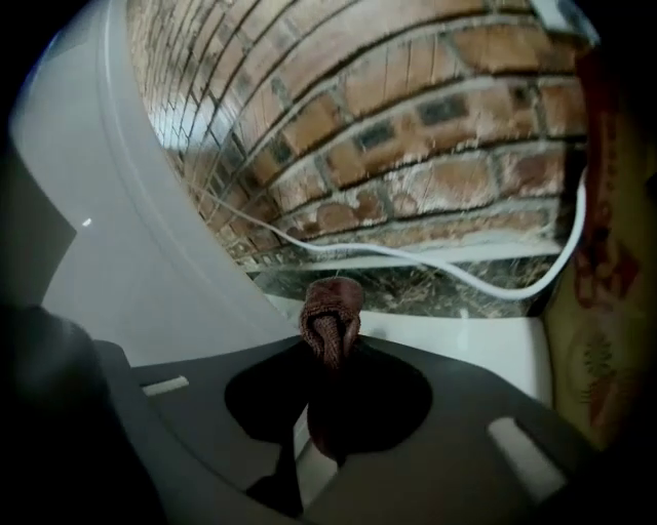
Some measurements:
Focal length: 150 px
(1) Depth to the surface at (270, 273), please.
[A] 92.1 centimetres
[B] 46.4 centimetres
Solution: B
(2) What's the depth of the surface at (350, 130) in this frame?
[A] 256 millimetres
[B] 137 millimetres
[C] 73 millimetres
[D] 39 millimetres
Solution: B
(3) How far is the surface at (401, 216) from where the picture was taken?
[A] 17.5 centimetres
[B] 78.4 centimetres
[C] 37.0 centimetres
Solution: A
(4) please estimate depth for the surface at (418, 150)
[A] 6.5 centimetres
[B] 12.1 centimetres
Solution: B
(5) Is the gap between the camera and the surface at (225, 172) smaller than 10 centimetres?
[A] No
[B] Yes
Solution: A
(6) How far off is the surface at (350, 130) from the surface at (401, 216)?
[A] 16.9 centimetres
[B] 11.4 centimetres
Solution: B
